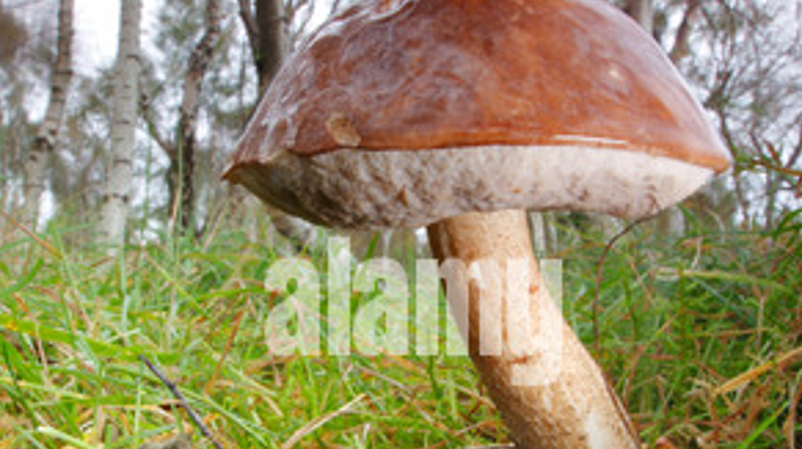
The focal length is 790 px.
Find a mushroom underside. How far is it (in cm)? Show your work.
Location: (467, 183)
Edge pixels: (230, 177), (709, 172)
Span in the image = sqrt((709 - 230)^2 + (177 - 172)^2) = 479 px
Actual span: about 9.5 cm
Distance from the camera = focal length * actual span / span in the image = 790 * 9.5 / 479 = 15.7 cm
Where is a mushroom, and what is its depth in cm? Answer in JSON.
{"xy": [475, 177], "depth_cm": 15.2}
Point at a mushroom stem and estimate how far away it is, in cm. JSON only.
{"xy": [549, 400], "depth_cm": 19.6}
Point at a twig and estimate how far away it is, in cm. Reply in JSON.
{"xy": [197, 420], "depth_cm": 20.9}
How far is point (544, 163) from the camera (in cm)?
14.9
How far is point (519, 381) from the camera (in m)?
0.196
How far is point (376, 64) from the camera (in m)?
0.152
